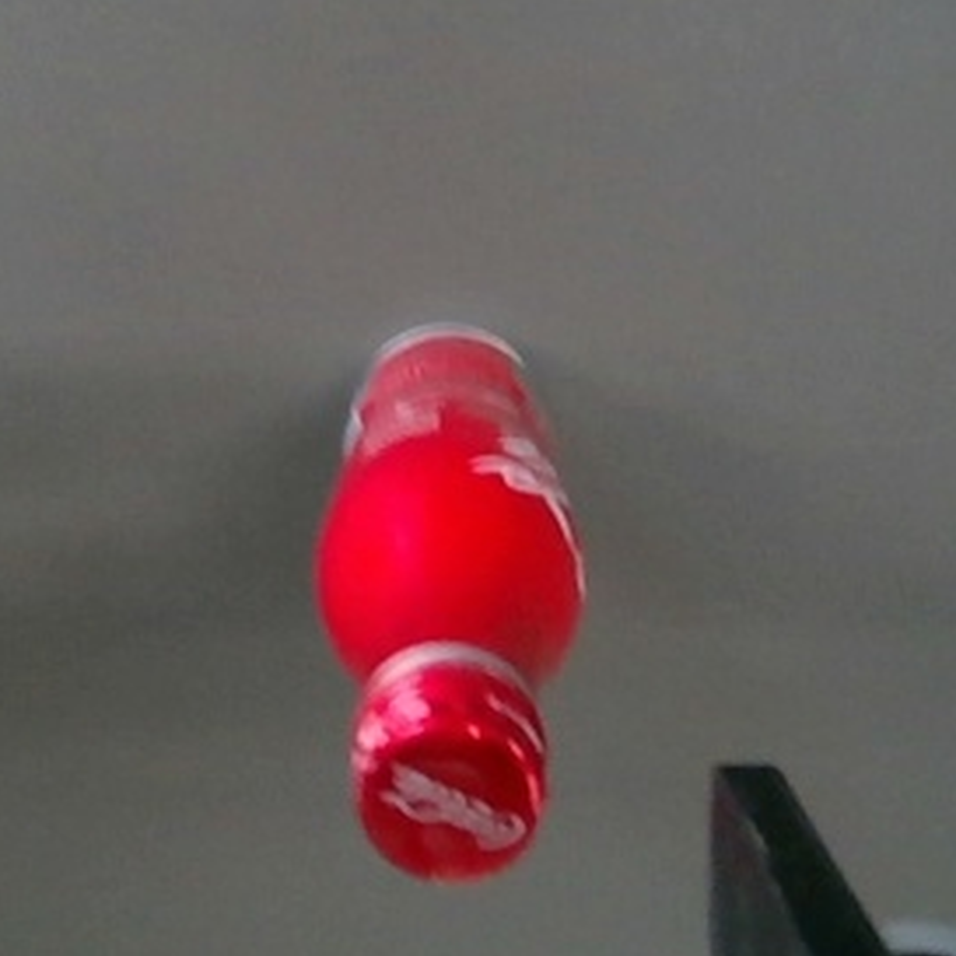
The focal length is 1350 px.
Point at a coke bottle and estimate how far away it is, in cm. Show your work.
Position in the image: (449, 562)
Edge pixels: (327, 623), (582, 579)
Apparent span = sqrt((582 - 327)^2 + (623 - 579)^2) = 259 px
Real span ≈ 4.2 cm
Distance = focal length * real span / apparent span = 1350 * 4.2 / 259 = 21.9 cm
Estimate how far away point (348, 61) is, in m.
0.34
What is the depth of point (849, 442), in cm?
35.8
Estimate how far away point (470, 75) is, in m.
0.34
